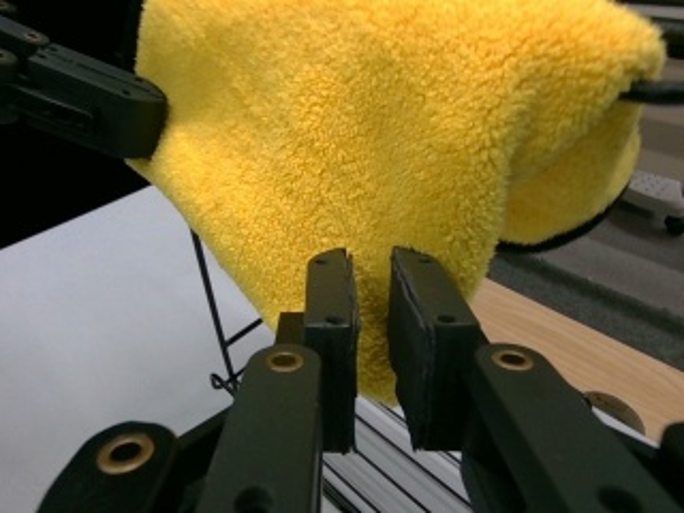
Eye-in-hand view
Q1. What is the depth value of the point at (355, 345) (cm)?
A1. 7.6 centimetres

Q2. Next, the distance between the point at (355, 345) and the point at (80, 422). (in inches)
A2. 13.4 inches

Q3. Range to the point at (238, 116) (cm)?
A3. 15.1 centimetres

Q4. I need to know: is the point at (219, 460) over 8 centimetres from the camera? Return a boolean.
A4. False

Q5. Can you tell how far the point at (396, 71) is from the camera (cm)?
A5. 11.9 centimetres

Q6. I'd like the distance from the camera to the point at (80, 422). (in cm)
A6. 33.4 centimetres

